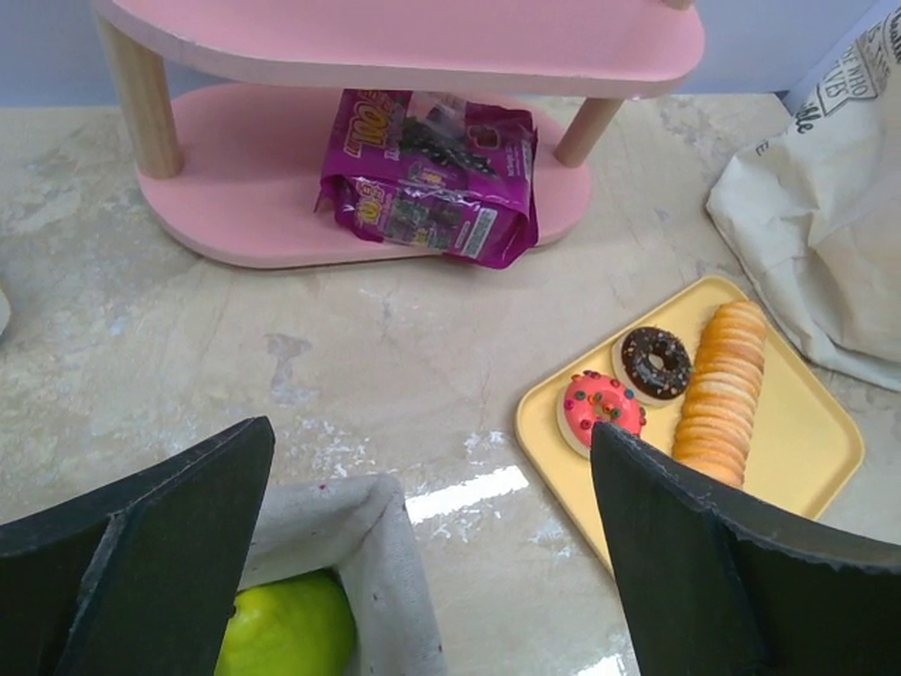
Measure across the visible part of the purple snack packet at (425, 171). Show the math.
Real size ≈ 15.0 cm
Edges: (327, 151), (533, 194)
Apparent size = √((533 − 327)² + (194 − 151)²) = 210 px
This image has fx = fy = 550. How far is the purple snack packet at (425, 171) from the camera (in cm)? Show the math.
Depth = focal length × real size ÷ apparent size = 550 × 15.0 ÷ 210 = 39.3 cm
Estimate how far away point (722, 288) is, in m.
0.554
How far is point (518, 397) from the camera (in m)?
0.437
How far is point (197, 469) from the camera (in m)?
0.105
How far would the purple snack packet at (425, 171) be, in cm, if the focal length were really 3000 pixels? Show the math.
Depth = focal length × real size ÷ apparent size = 3000 × 15.0 ÷ 210 = 214.3 cm
